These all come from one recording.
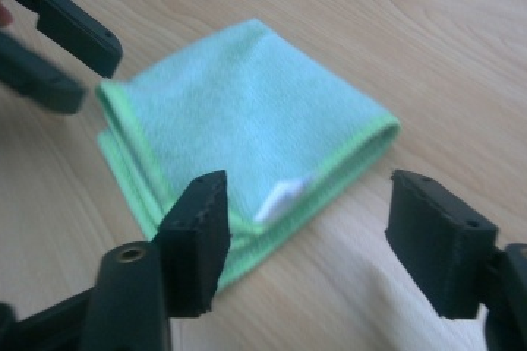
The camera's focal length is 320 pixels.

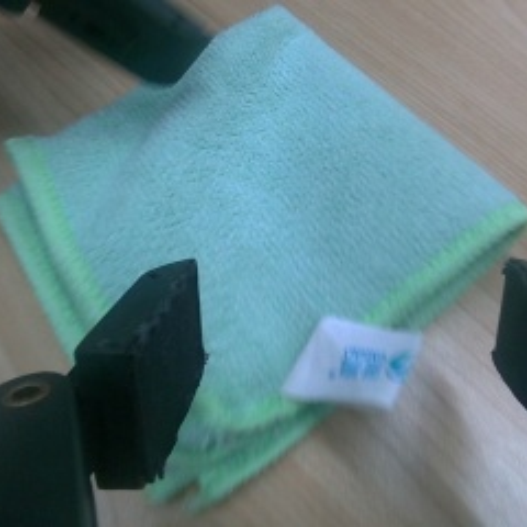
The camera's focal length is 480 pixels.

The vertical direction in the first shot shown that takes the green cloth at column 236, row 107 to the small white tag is down.
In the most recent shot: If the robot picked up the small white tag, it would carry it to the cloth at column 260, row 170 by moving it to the left in the frame.
